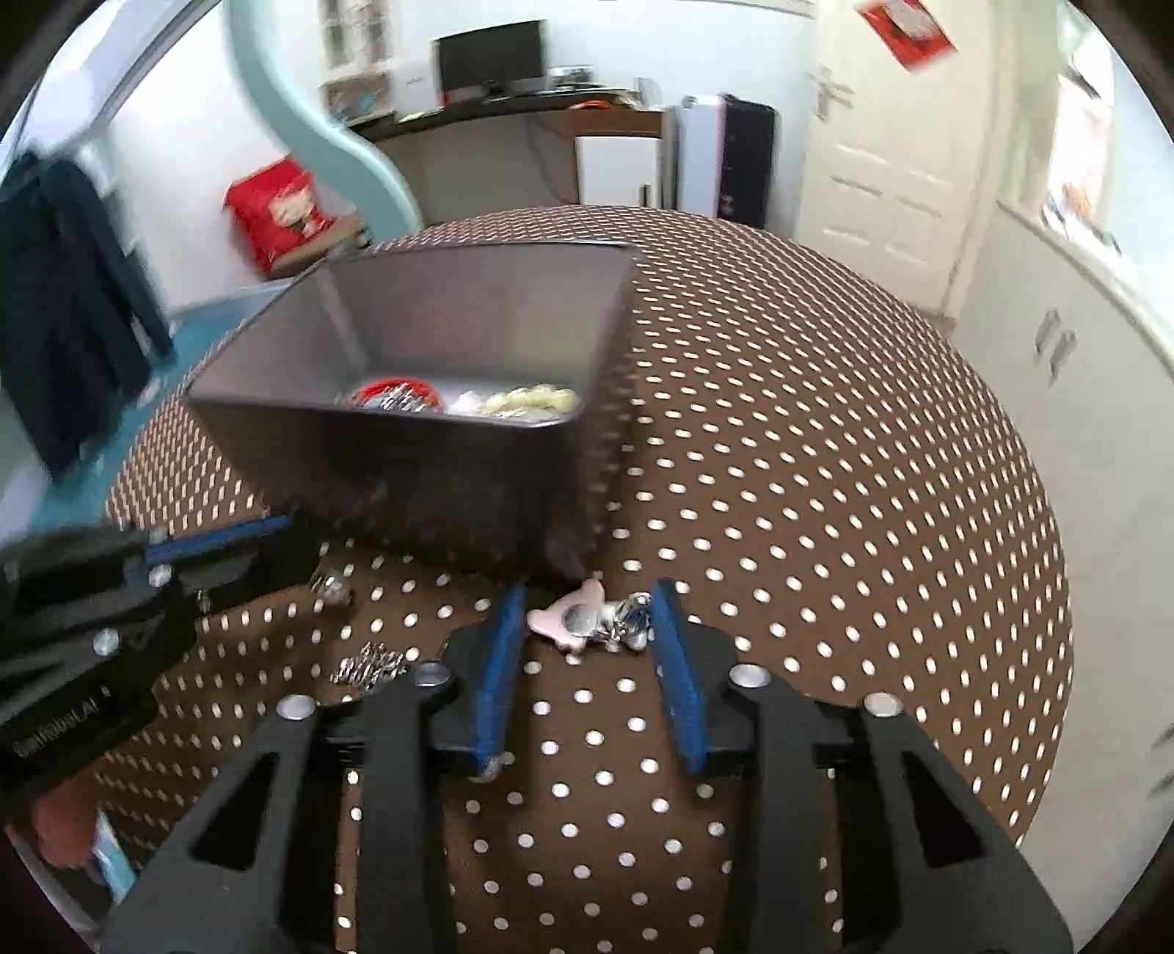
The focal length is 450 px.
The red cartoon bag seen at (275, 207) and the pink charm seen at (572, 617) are 191.4cm apart.
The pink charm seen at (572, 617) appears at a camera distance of 13.1cm.
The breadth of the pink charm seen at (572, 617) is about 2.1cm.
